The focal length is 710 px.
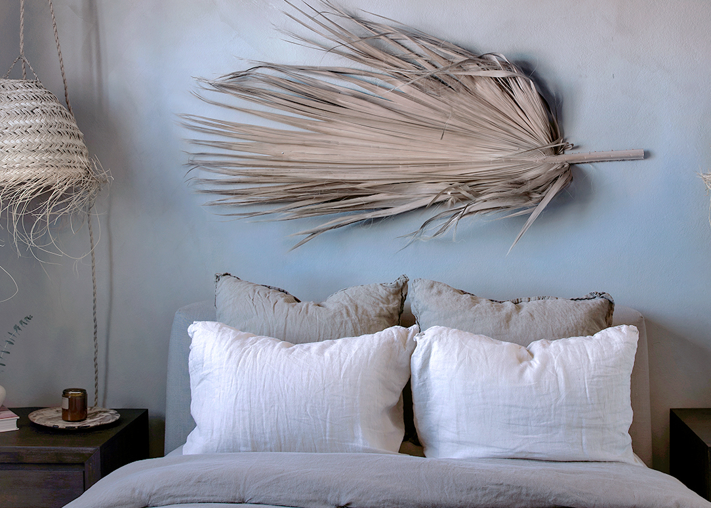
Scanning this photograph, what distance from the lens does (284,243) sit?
2.52 meters

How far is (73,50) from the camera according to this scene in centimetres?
256

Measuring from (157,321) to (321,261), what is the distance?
629 millimetres

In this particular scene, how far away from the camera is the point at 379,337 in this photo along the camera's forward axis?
199 cm

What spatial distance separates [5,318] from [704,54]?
2.61 m

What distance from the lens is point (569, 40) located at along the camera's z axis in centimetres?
236

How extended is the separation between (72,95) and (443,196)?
53.5 inches

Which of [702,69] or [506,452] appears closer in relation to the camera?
[506,452]

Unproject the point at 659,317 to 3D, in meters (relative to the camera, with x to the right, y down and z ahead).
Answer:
(1.04, 0.22, 2.38)

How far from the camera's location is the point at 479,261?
2.43 m

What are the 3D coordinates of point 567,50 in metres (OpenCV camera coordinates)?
(0.72, -0.69, 2.37)

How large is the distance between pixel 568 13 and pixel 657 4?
30 centimetres

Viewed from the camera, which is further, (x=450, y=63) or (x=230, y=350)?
(x=450, y=63)

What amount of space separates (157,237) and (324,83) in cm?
81

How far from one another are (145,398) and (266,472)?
3.64ft

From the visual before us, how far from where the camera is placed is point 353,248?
2486 millimetres

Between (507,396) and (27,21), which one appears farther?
(27,21)

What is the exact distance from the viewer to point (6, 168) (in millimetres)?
2191

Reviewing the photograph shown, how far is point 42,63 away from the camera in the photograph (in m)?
2.57

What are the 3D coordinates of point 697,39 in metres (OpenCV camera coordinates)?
(1.15, -0.72, 2.31)

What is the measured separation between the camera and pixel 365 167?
8.05 ft
